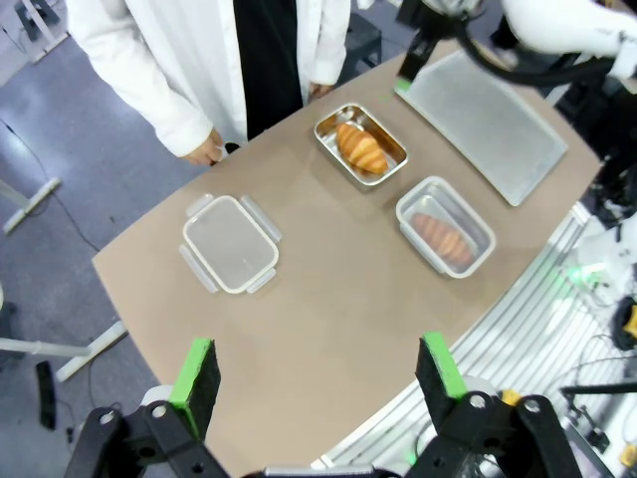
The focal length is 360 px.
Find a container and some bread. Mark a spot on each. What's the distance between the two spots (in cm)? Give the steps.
Container: pixel (432, 198), depth ≈ 72.4 cm
Bread: pixel (359, 148), depth ≈ 71.3 cm
Difference in the image plane ≈ 18.2 cm
Depth difference = 72.4 - 71.3 = 1.1 cm
Total distance = sqrt(difference in the image plane^2 + depth difference^2) = sqrt(18.2^2 + 1.1^2) = 18.2 cm
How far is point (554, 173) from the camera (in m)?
0.770
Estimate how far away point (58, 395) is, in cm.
137.2
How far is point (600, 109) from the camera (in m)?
1.921
